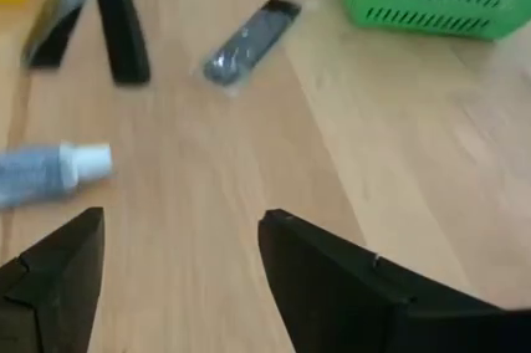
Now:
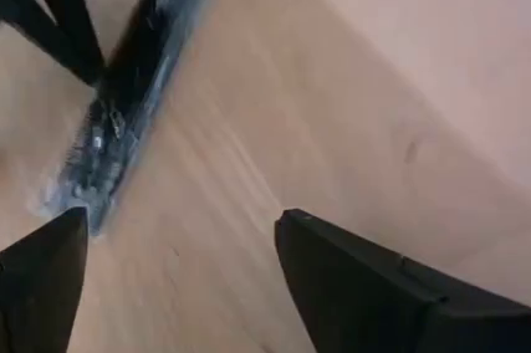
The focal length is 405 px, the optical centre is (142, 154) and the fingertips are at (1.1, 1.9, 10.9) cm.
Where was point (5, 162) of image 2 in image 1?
[113, 188]
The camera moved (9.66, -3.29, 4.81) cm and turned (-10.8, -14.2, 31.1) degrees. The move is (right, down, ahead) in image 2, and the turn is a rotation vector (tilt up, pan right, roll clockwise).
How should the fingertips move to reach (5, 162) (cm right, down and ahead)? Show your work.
Match in image 1: (113, 188)
Lens distortion: small
With the camera's turn undone = (113, 188) rotated by (10.8, 14.2, -31.1) degrees = (211, 98)
Disparity in x = 211 - 5 = 206 px
Pixels from centre = 211 - 142 = 69 px
Depth = (focal length · move right - pixels from centre · move ahead) / disparity = (405 · 9.66 - 69 · 4.81) / 206 = (3912.3 - 331.89) / 206 = 3580.41 / 206 = 17.4 cm
Right of the camera = (x - centre x) · depth / focal length = (5 - 142) · 17.4 / 405 = -5.9 cm
Down from the camera = (y - centre y) · depth / focal length = (162 - 154) · 17.4 / 405 = 0.3 cm
Offset = (right, down, depth) - fingertips = (-5.9, 0.3, 17.4) - (1.1, 1.9, 10.9) = (-7.0, -1.6, 6.5) cm
Would the fingertips close on that exact spot? no
